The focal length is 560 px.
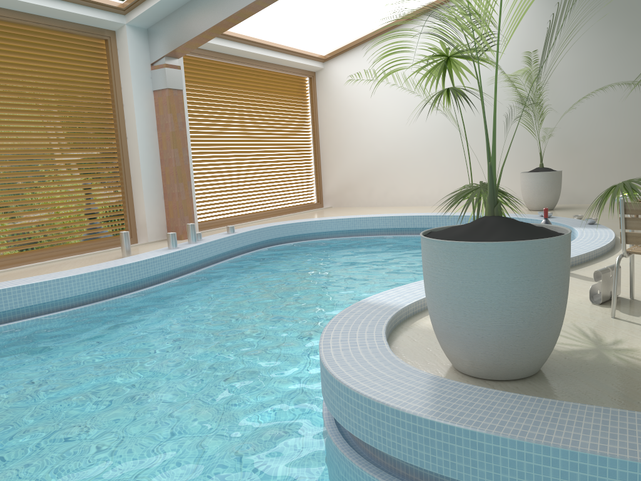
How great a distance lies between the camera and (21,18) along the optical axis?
21.7 ft

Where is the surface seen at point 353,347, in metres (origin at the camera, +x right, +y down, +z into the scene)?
(0.16, 0.54, 2.79)

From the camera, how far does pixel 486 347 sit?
2.36m

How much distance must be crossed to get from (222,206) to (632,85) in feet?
24.0

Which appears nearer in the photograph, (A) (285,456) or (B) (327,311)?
(A) (285,456)

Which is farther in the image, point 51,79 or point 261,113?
point 261,113

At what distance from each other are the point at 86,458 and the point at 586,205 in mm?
9211

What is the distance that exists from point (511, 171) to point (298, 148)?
4.53 meters

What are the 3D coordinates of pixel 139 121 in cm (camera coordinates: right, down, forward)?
(-257, -168, 788)

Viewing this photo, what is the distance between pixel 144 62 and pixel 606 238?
640cm

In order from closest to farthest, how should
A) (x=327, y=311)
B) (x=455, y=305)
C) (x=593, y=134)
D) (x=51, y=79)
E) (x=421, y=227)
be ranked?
(x=455, y=305) < (x=327, y=311) < (x=51, y=79) < (x=421, y=227) < (x=593, y=134)

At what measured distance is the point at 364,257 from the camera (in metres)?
7.35

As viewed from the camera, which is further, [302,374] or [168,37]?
[168,37]

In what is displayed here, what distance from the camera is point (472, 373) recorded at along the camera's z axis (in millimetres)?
2492

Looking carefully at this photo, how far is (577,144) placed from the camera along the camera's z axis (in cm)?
980

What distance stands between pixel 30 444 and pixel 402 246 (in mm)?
6017

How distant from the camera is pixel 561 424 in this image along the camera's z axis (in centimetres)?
188

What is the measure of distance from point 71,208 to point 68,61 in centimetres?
197

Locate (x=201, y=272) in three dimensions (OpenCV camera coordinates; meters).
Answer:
(-1.49, 0.40, 6.94)

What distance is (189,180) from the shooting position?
27.4ft

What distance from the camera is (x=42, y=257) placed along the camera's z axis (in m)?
6.91

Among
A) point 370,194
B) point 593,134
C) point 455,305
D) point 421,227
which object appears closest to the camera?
point 455,305

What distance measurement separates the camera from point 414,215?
9010mm
